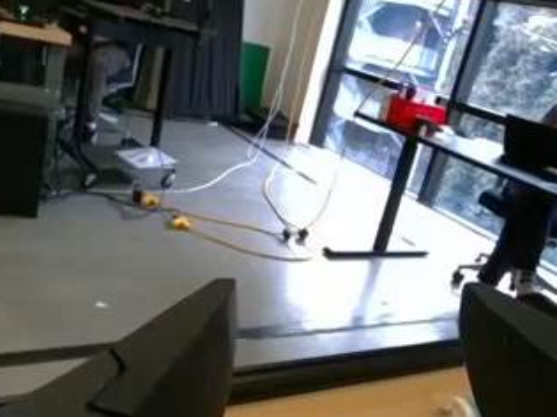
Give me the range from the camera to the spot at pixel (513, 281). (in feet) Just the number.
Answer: 8.9
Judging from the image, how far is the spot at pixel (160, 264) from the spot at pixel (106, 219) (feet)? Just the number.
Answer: 1.5
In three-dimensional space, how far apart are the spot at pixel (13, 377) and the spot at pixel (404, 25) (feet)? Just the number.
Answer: 12.6
